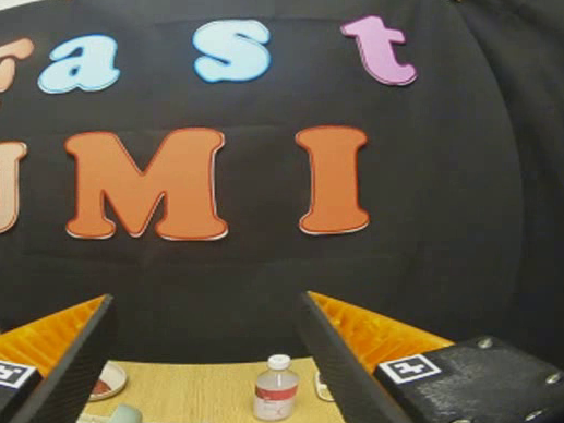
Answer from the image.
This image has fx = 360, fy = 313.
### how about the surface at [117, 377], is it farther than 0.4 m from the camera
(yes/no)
Yes

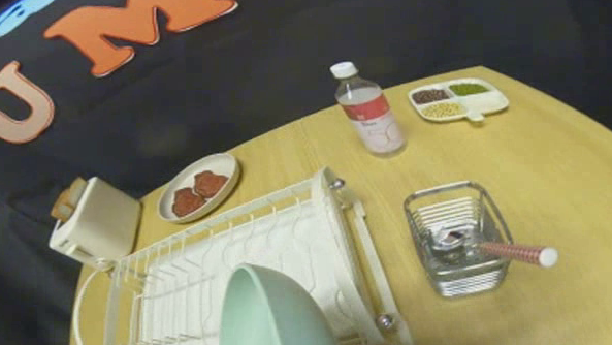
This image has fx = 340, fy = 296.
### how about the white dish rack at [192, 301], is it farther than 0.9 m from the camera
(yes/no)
No

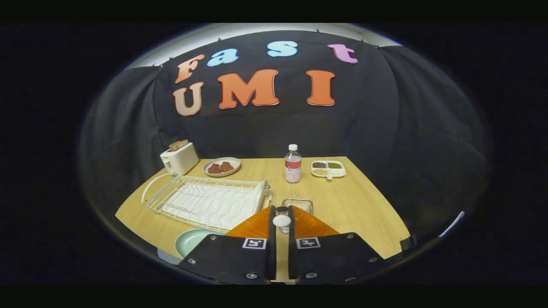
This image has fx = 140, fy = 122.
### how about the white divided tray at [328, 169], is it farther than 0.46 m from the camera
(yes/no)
Yes

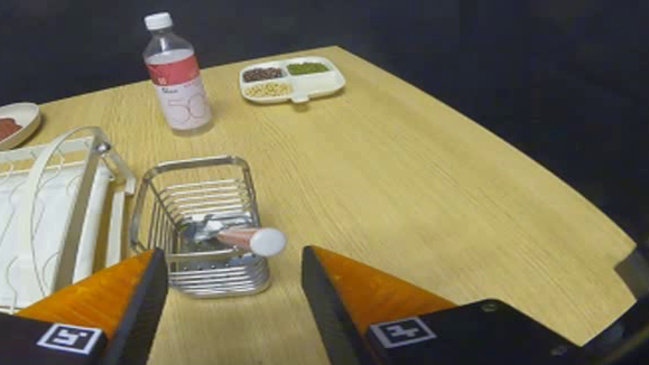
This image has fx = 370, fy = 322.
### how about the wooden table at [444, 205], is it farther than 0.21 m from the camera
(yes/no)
Yes

